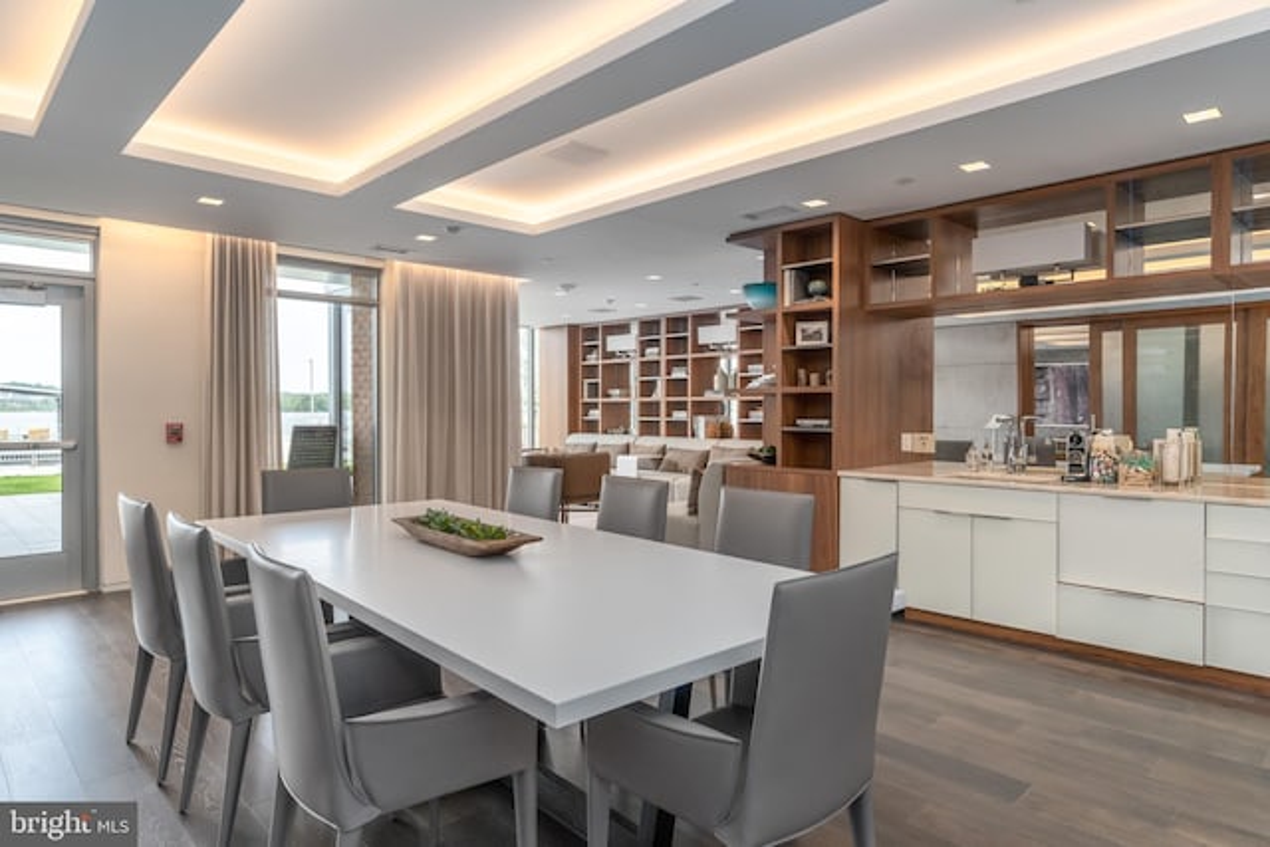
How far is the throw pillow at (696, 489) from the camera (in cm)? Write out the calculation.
Edges: (698, 469), (692, 515)
Actual size: about 36.7 cm
Apparent size = sqrt((698 - 692)^2 + (515 - 469)^2) = 46 px
Focal length: about 770 px
Distance = focal length * actual size / apparent size = 770 * 36.7 / 46 = 614.3 cm
